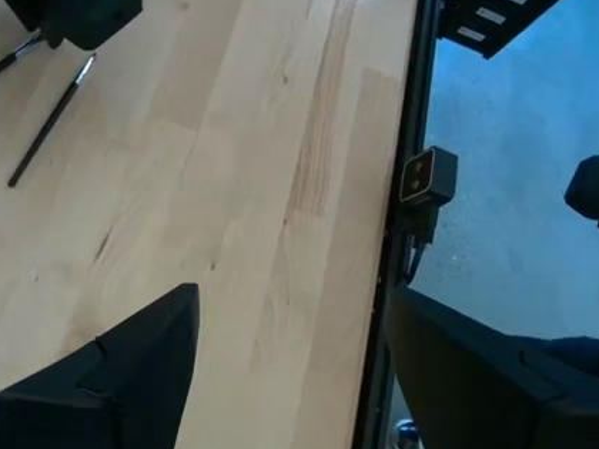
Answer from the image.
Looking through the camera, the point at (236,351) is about 0.36 m away.
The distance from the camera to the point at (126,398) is 0.06 m.
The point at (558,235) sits 1.69 m from the camera.
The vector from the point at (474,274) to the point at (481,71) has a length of 0.79 m.
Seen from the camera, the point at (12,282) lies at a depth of 0.32 m.
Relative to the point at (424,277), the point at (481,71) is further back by 0.35 m.
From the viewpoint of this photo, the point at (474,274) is 1.52 m away.
